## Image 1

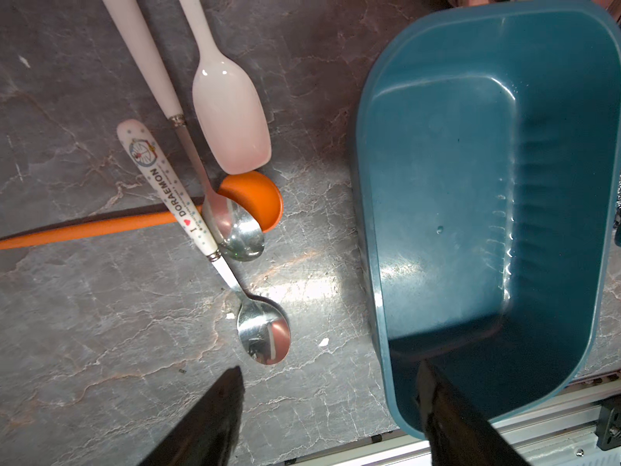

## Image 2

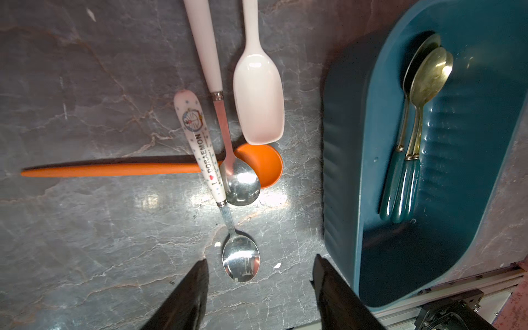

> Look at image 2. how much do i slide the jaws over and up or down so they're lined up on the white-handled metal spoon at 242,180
0.016 meters left, 0.007 meters up
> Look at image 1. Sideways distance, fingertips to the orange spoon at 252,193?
0.051 meters left
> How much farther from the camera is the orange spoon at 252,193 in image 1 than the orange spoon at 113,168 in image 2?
0.038 meters
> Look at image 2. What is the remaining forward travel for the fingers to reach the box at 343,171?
0.065 meters
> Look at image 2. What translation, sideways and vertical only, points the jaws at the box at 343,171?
0.064 meters right, 0.017 meters up
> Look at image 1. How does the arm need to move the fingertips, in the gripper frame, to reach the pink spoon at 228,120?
0.061 meters left, 0.073 meters up, 0.105 meters forward
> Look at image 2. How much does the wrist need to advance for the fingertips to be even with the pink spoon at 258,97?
0.081 meters
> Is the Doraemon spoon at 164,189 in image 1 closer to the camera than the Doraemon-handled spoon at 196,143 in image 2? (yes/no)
no
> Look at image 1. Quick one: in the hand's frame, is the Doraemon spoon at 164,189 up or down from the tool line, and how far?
0.040 meters up
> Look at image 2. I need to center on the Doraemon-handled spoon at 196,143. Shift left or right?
left
